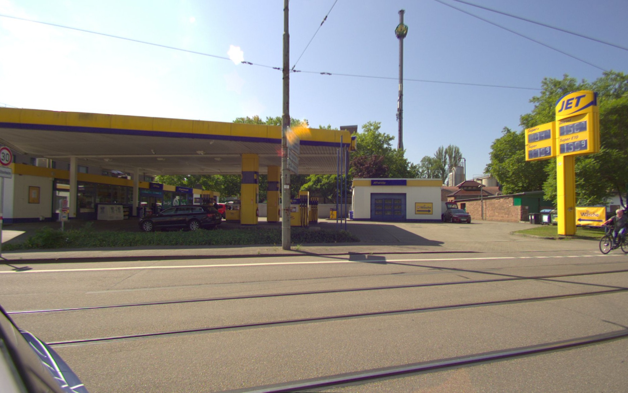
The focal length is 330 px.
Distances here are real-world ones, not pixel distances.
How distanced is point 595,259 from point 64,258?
15.8 metres

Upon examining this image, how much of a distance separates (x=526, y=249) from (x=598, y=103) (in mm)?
10443

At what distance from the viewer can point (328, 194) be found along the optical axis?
1884 inches

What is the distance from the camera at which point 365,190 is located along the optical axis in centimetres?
3531

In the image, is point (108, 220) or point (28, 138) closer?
point (28, 138)

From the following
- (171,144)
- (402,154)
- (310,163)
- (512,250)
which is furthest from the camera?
(402,154)

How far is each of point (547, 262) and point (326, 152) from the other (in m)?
13.2

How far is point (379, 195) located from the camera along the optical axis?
116ft

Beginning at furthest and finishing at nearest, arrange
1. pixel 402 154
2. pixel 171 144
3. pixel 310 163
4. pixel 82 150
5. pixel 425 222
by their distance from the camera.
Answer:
1. pixel 402 154
2. pixel 425 222
3. pixel 310 163
4. pixel 82 150
5. pixel 171 144

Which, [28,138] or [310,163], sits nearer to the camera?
[28,138]

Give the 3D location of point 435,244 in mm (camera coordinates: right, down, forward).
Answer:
(5484, 2078, 14121)

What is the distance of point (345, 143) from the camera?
1750cm

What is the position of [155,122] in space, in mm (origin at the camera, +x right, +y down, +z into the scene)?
(-7297, -3357, 15501)

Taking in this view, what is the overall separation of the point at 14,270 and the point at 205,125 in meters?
9.76

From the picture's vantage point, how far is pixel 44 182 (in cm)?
2136

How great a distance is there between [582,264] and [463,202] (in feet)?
160

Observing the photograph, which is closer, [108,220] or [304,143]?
[304,143]

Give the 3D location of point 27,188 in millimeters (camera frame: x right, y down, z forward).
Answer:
(-17455, -411, 20201)

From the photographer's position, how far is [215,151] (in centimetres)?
2031

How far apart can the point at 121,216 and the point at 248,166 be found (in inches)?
545

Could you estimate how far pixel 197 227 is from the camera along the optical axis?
49.7ft

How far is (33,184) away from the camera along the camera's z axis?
20645 millimetres

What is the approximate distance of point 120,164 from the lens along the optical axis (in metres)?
26.5
